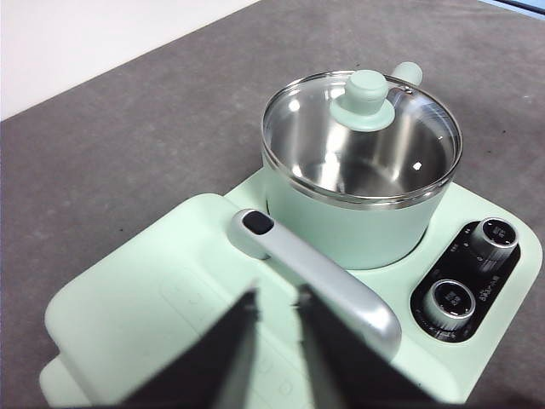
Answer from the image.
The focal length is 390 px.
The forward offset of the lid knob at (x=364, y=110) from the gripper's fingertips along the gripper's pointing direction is 18.4 cm.
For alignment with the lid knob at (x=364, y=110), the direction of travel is right.
